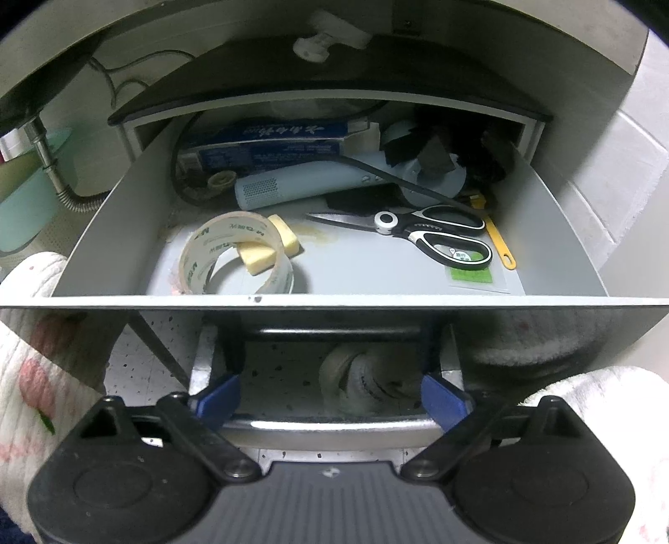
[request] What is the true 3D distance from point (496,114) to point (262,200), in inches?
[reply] 9.8 inches.
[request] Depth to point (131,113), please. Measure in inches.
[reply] 8.5 inches.
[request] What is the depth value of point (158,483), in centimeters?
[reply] 4.7 centimeters.
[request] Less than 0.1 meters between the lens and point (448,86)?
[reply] Nope.
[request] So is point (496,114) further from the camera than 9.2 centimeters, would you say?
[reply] Yep.
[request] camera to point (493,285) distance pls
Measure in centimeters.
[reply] 26.5 centimeters.
